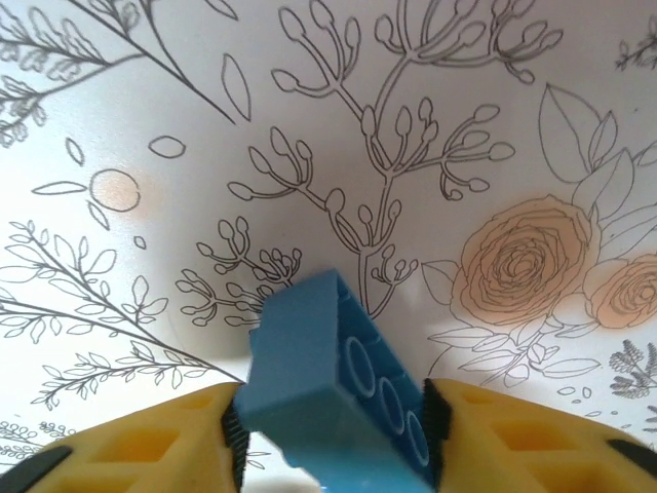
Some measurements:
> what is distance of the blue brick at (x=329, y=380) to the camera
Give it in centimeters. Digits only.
6.7
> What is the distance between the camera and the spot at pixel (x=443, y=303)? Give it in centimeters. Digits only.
10.5
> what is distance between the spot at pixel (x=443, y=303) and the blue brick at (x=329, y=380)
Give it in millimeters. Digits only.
49
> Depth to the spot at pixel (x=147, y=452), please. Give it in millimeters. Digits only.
71
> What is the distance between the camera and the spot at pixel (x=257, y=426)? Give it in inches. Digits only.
2.9
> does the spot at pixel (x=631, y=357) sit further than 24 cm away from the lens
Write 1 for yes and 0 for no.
0
